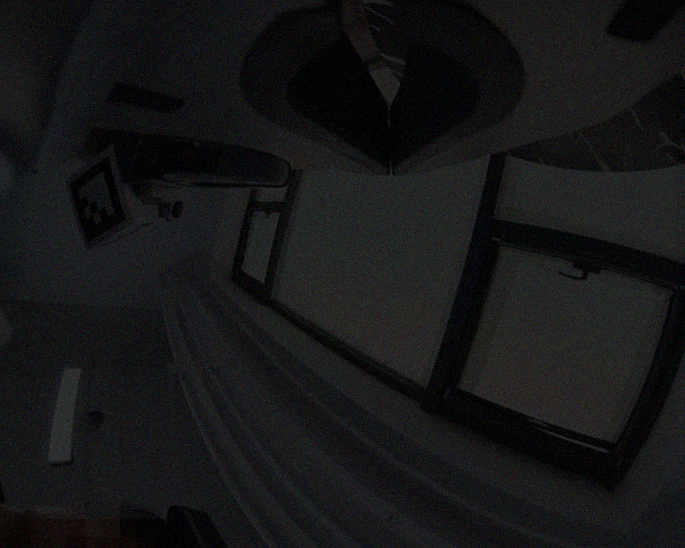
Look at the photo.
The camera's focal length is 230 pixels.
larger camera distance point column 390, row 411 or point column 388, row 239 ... Point column 388, row 239
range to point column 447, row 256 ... 1066mm
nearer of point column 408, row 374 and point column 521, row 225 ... Point column 521, row 225
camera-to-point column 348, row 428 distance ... 945mm
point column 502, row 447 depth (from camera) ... 688mm
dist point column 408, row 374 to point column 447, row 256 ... 666mm
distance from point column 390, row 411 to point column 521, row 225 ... 998mm
